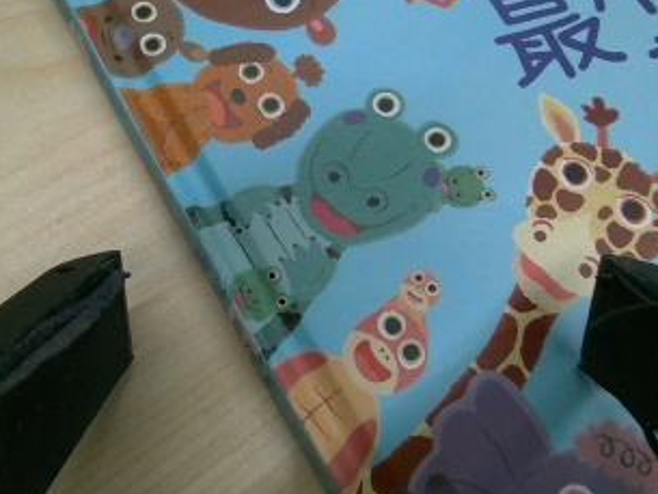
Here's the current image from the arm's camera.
Next: point 428,195 or point 646,42, which is closer to the camera?
point 428,195
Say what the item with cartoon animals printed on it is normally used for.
It looks like a children's book, which is normally used for reading and looking at pictures.
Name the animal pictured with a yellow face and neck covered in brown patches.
It is a cartoon giraffe.
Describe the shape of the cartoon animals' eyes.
The eyes are round.
